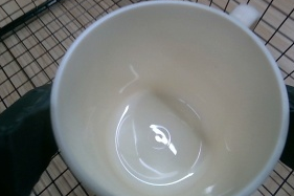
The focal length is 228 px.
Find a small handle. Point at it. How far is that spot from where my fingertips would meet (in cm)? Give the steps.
Where the fingertips would meet: at (160, 91), depth ≈ 11.2 cm
Small handle: at (245, 14), depth ≈ 11.1 cm
Ahead = object depth - fingertip depth = 11.1 - 11.2 = -0.1 cm
Right of the fingertips ≈ 4.1 cm
Down from the fingertips ≈ -3.8 cm
Straight-line distance = √(ahead² + right² + down²) = √((-0.1)² + 4.1² + (-3.8)²) = 5.6 cm
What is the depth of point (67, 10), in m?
0.225
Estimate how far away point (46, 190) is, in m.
0.153
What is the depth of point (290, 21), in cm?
20.9
